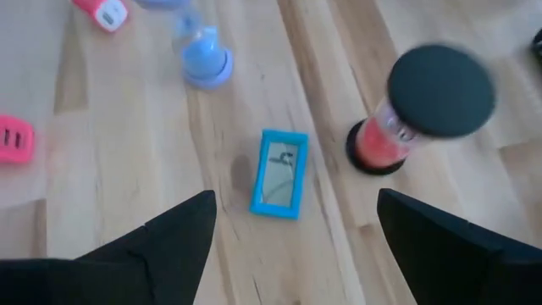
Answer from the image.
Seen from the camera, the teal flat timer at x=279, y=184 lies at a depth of 200 mm.
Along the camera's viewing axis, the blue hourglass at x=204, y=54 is 207 mm out.
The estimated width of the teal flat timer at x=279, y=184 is 34 mm.
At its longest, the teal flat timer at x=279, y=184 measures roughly 63 mm.
